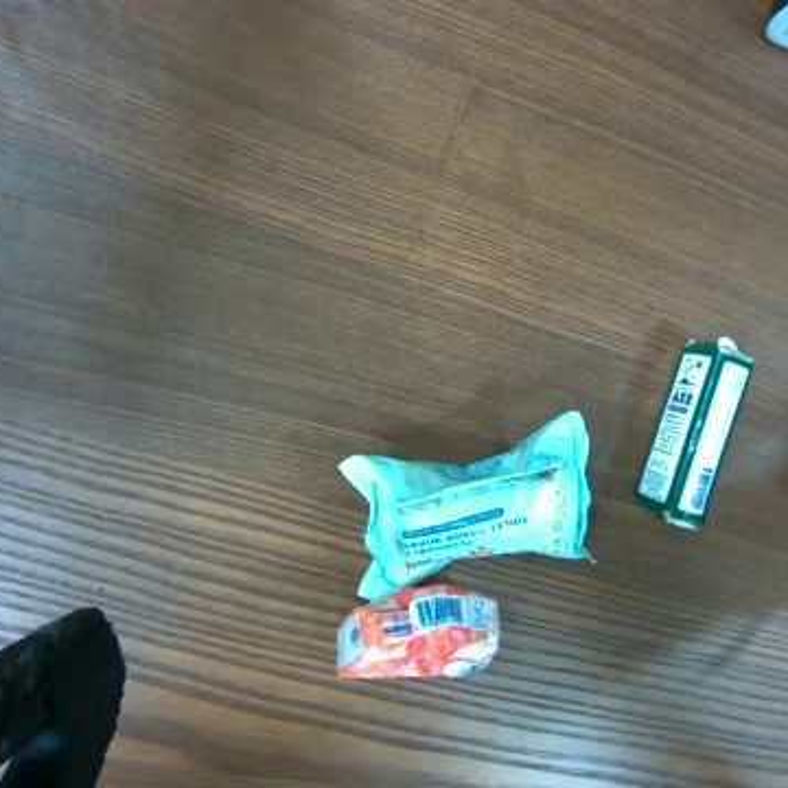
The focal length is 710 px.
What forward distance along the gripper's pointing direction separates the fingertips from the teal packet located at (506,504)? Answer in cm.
20.9 cm
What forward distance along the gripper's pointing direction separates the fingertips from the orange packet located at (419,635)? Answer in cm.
17.6 cm
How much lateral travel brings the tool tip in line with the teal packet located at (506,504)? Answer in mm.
Right 14 mm
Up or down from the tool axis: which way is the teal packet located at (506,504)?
Down
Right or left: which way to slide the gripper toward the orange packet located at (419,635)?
Left
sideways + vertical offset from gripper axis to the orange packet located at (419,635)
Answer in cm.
Left 2.7 cm, down 17.2 cm
